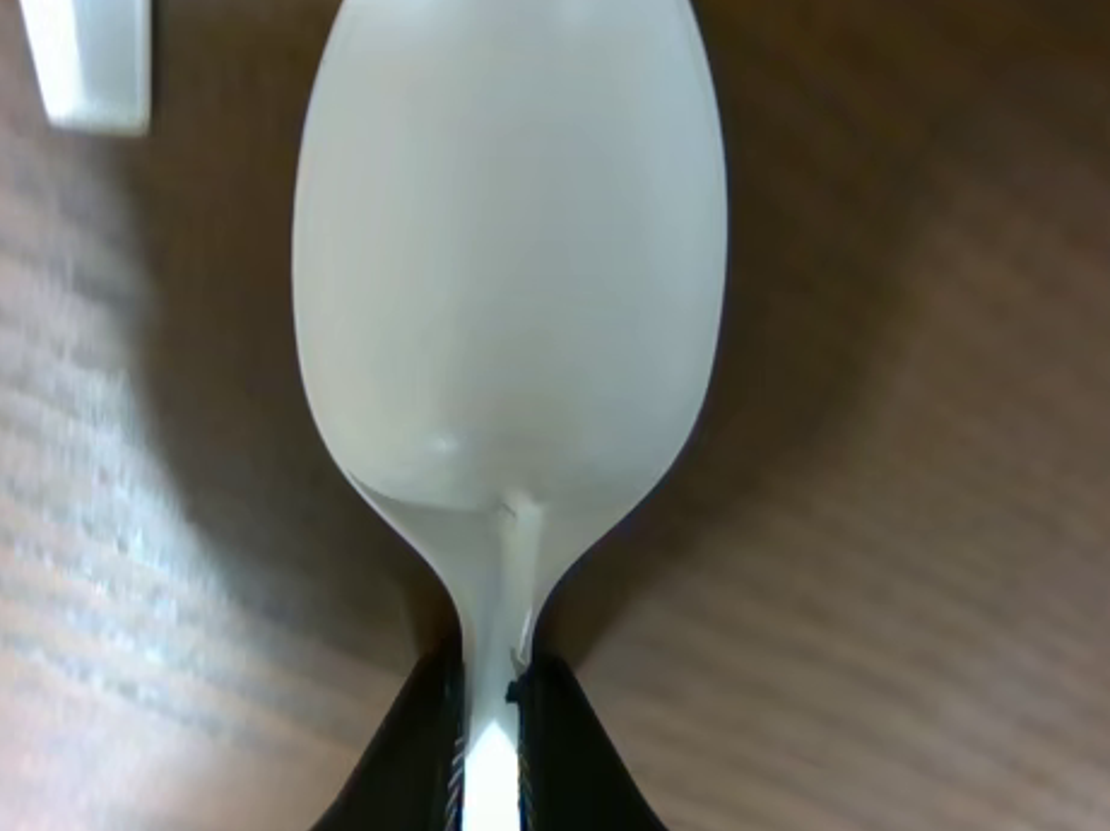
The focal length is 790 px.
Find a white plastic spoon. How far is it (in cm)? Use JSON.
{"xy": [511, 196], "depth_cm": 6.7}
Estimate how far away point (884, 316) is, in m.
0.076
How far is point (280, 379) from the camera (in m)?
0.076
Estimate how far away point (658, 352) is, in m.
0.076
